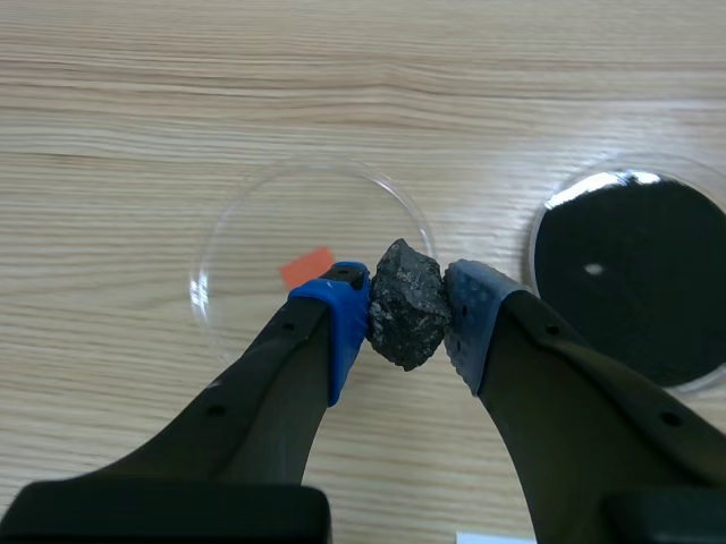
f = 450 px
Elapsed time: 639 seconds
Check which of pixel (82, 472) and the mineral at pixel (406, 297) is farther from the camera. Format: JSON
=> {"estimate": "pixel (82, 472)"}
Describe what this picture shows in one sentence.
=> A two-fingered gripper with blue pads holds a rough dark rock above a pale wooden surface, with a clear round dish containing a small orange-red piece on the left and a round clear container of black material on the right.
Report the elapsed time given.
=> 639 seconds
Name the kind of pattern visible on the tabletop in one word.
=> Woodgrain
Can you tell how far pixel (428, 143) is from the camera? (in inches) Format: JSON
=> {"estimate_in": 7.5}
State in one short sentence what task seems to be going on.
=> The gripper seems to be picking up or moving a dark rock near two round dishes.
Camera distance of the point at pixel (251, 244)? (in inches) Format: JSON
=> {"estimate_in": 7.2}
